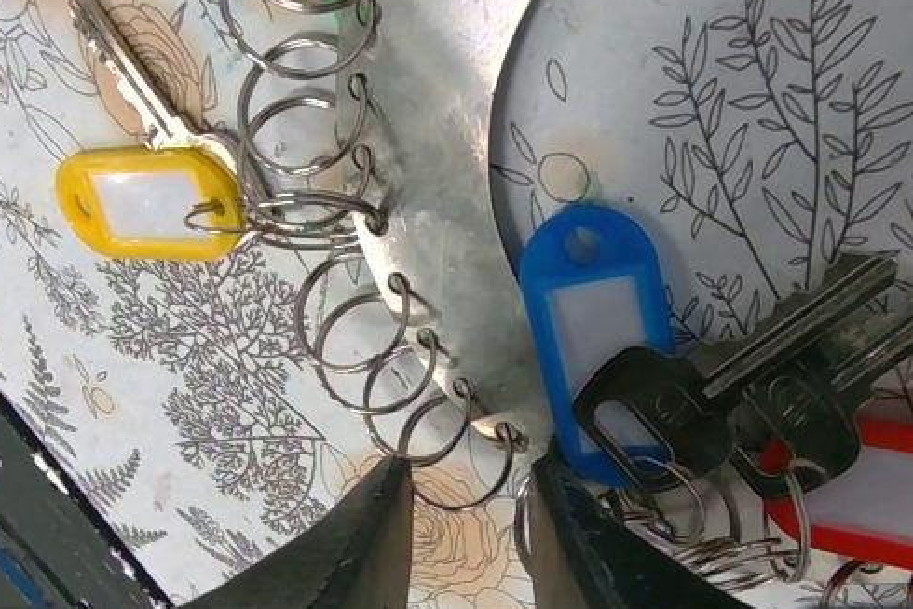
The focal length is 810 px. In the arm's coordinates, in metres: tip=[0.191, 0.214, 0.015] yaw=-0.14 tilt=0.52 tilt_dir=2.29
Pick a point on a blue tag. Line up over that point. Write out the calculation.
Blue tag: pixel (589, 261)
Going straight down, the gripper lands at: (491, 439)
Offset right in the picture: about 0.018 m
Offset up in the picture: about 0.042 m
Picture right, in the arm's axes = (cos(yaw), sin(yaw)) = (cos(-0.14), sin(-0.14)) = (0.990, -0.140)
Picture up, in the arm's axes = (-sin(yaw), cos(yaw)) = (0.140, 0.990)
Move = offset right * picture right + offset up * picture up = 0.018 * (0.990, -0.140) + 0.042 * (0.140, 0.990) = (0.024, 0.039) m
New position = tip + move = (0.191, 0.214) + (0.024, 0.039) = (0.215, 0.253) m
Length of the move = sqrt(0.024^2 + 0.039^2) = 0.046 m
Lined up before the move (within 0.02 m)? 0.046 >= 0.02, so no
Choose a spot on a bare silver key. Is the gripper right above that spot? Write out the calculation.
Bare silver key: pixel (809, 399)
Going straight down, the gripper lands at: (491, 439)
Offset right in the picture: about 0.054 m
Offset up in the picture: about 0.027 m
Picture right, in the arm's axes = (cos(yaw), sin(yaw)) = (cos(-0.14), sin(-0.14)) = (0.990, -0.140)
Picture up, in the arm's axes = (-sin(yaw), cos(yaw)) = (0.140, 0.990)
Move = offset right * picture right + offset up * picture up = 0.054 * (0.990, -0.140) + 0.027 * (0.140, 0.990) = (0.057, 0.019) m
New position = tip + move = (0.191, 0.214) + (0.057, 0.019) = (0.248, 0.233) m
Length of the move = sqrt(0.057^2 + 0.019^2) = 0.060 m
Lined up (within 0.02 m)? 0.060 >= 0.02, so no
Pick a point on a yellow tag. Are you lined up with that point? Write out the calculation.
Yellow tag: pixel (133, 190)
Going straight down, the gripper lands at: (491, 439)
Offset right in the picture: about -0.076 m
Offset up in the picture: about 0.042 m
Picture right, in the arm's axes = (cos(yaw), sin(yaw)) = (cos(-0.14), sin(-0.14)) = (0.990, -0.140)
Picture up, in the arm's axes = (-sin(yaw), cos(yaw)) = (0.140, 0.990)
Move = offset right * picture right + offset up * picture up = -0.076 * (0.990, -0.140) + 0.042 * (0.140, 0.990) = (-0.069, 0.052) m
New position = tip + move = (0.191, 0.214) + (-0.069, 0.052) = (0.122, 0.266) m
Length of the move = sqrt((-0.069)^2 + 0.052^2) = 0.086 m
Lined up (within 0.02 m)? 0.086 >= 0.02, so no
